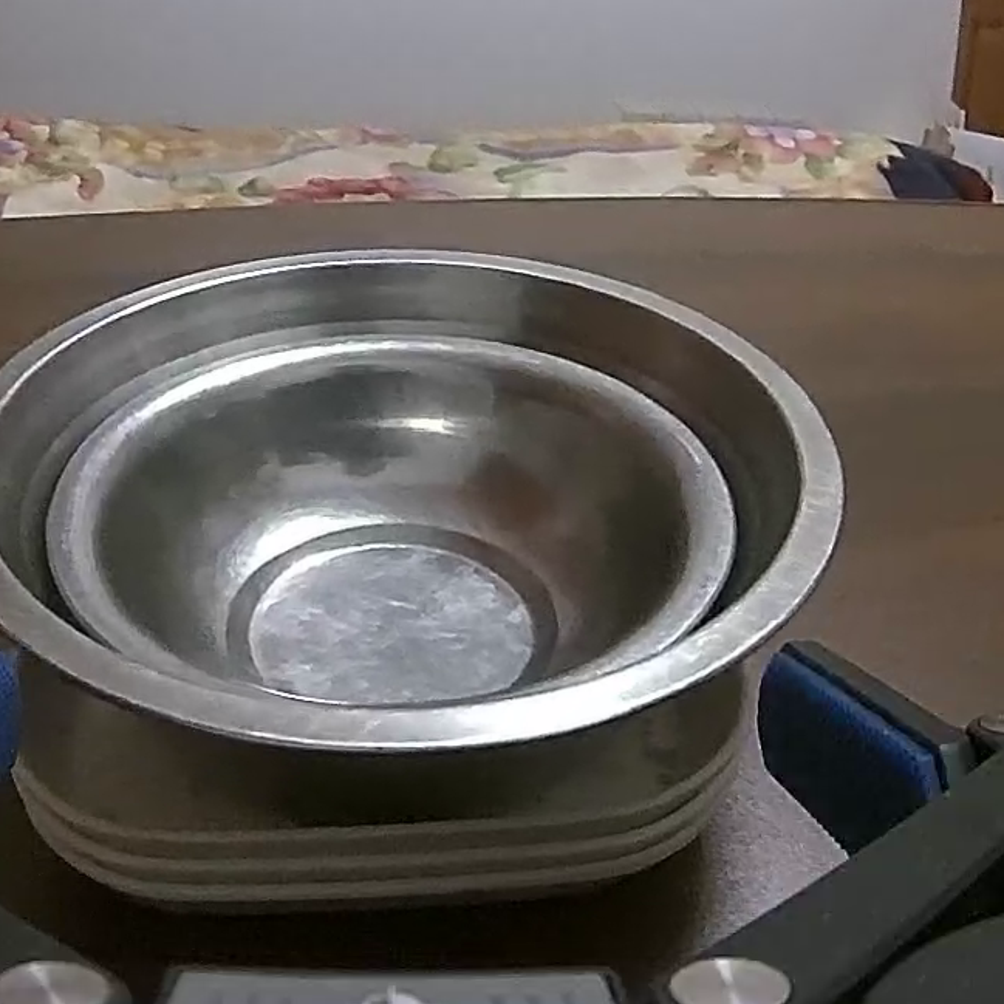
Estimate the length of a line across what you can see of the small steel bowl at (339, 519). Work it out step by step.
Actual size: about 14.0 cm
Edge pixels: (48, 519), (732, 519)
Apparent size = 732 - 48 = 684 px
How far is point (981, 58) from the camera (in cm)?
219.1
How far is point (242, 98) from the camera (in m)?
2.318
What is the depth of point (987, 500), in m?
0.335
